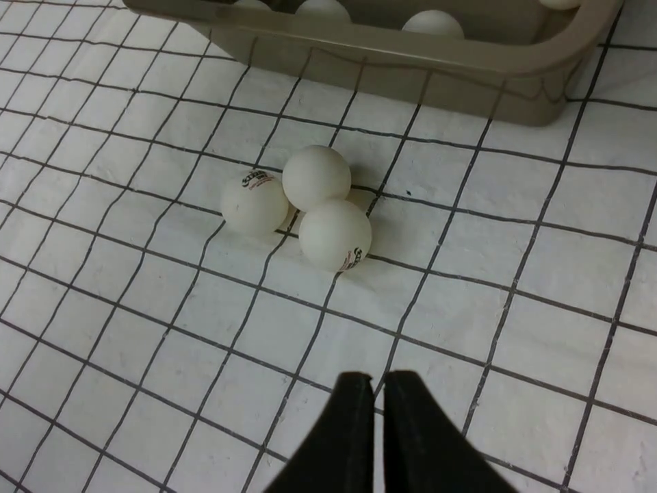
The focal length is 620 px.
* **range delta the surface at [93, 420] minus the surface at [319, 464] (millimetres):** 294
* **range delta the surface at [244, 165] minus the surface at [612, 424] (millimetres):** 154
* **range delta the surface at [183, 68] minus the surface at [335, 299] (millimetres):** 143
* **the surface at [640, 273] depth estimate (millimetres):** 288
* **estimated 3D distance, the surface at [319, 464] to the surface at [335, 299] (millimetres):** 263
